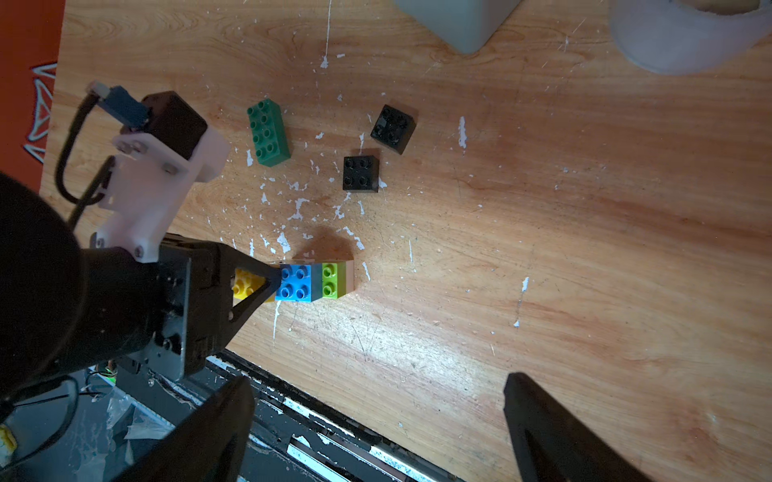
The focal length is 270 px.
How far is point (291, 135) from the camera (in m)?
0.320
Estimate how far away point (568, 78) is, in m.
0.227
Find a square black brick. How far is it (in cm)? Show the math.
Pixel: (360, 166)
Endpoints: (343, 173), (378, 174)
Size in pixels = √((378 − 343)² + (174 − 173)²) = 35 px
True size ≈ 3.6 cm
Distance = focal length × true size / size in pixels = 270 × 3.6 / 35 = 27.8 cm
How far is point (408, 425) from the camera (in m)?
0.269
